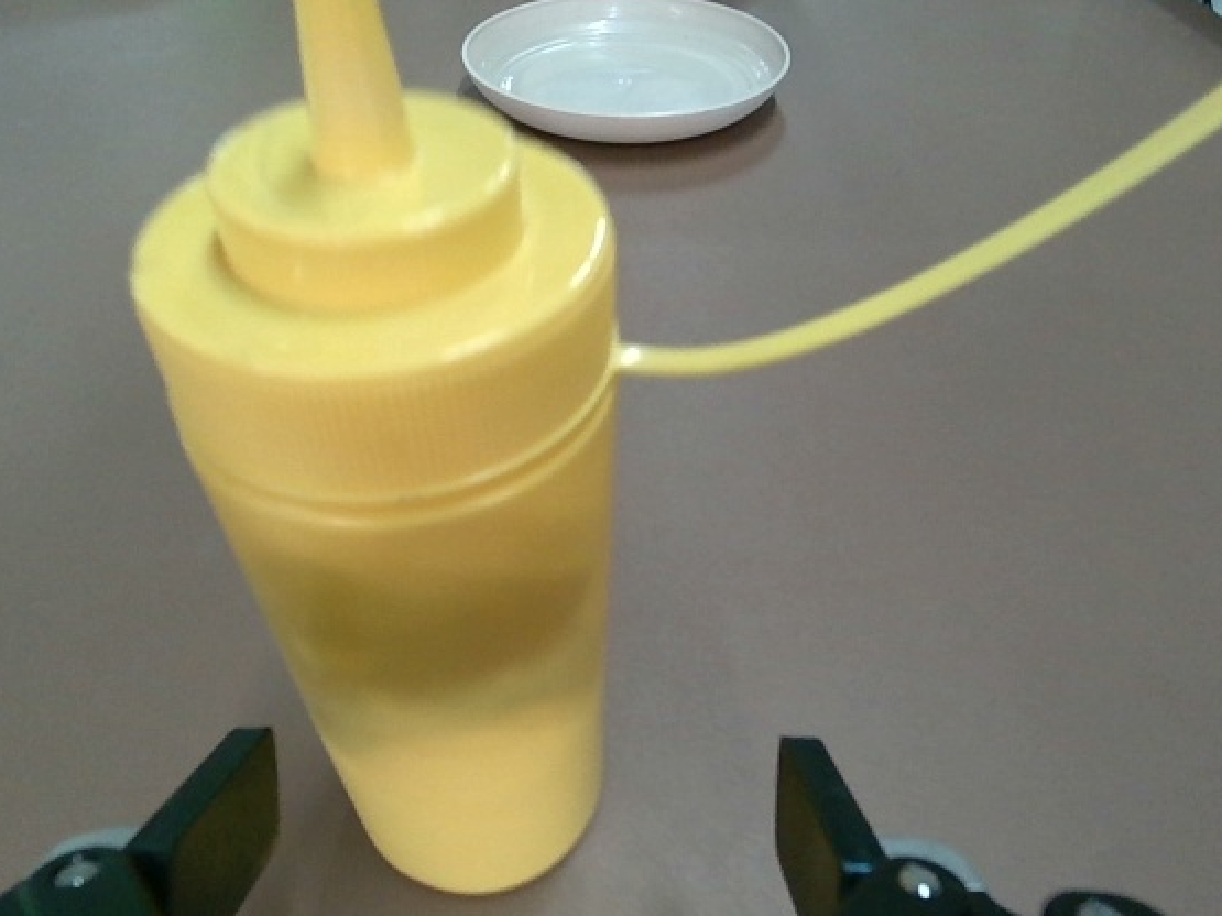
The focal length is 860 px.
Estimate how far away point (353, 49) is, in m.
0.09
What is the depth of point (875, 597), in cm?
26.0
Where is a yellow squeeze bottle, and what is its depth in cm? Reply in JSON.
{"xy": [373, 296], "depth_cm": 9.8}
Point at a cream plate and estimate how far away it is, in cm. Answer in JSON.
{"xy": [608, 67], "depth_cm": 53.4}
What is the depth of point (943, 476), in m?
0.30
